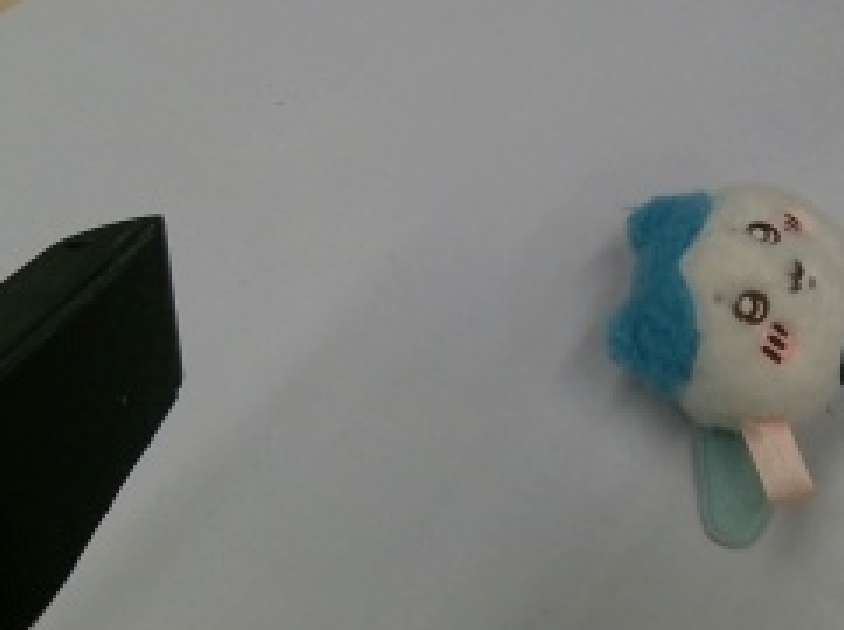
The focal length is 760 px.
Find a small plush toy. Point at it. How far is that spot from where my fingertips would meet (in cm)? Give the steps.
Where the fingertips would meet: pixel (531, 288), depth ≈ 11.2 cm
Small plush toy: pixel (733, 316), depth ≈ 16.8 cm
Forward = object depth - fingertip depth = 16.8 - 11.2 = 5.6 cm
Right of the fingertips ≈ 5.0 cm
Down from the fingertips ≈ 1.0 cm
Straight-line distance = √(forward² + right² + down²) = √(5.6² + 5.0² + 1.0²) = 7.6 cm
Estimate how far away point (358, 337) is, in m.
0.212
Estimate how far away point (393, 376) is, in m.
0.204
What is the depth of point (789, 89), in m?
0.246
